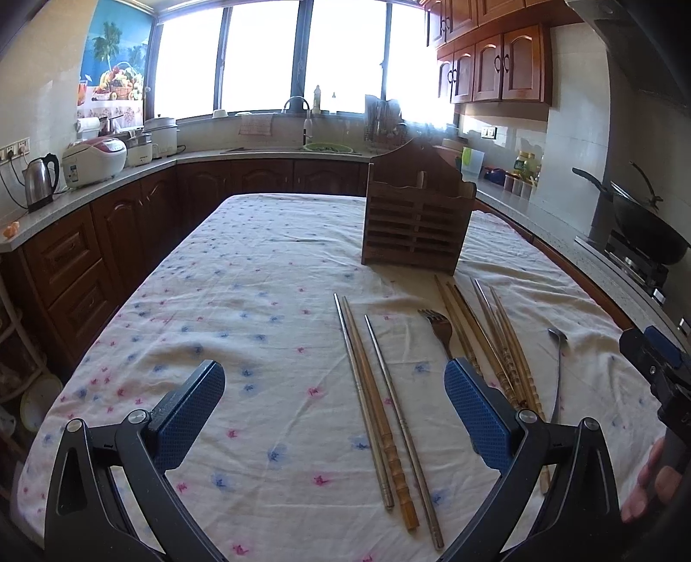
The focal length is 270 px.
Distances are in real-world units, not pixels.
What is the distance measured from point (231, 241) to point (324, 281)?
183mm

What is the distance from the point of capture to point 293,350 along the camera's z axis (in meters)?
0.223

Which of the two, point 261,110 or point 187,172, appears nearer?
point 187,172

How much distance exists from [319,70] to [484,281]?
80.66 inches

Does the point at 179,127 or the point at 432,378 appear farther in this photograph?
the point at 179,127

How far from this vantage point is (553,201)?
2.405 feet

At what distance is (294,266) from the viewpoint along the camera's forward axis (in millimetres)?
345

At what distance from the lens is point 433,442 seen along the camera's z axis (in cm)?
15.3

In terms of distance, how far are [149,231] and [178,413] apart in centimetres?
137.1

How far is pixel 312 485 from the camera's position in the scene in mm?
126

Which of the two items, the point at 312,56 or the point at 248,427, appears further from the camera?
the point at 312,56

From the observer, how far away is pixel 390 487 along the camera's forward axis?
0.410ft

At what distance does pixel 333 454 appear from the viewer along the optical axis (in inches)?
5.74

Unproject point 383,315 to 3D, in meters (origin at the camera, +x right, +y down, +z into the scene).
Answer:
(0.053, 0.033, 0.273)

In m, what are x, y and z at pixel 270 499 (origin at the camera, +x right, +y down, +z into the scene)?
(-0.036, 0.126, 0.115)

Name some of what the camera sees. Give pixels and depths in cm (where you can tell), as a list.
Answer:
- cloth-covered table (215, 302): 26.9 cm
- long metal spoon (556, 411)
- slatted wooden utensil holder (416, 212): 32.3 cm
- fork (440, 333): 25.3 cm
- kettle (39, 182)

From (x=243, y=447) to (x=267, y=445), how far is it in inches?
0.65

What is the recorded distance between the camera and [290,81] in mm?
1603
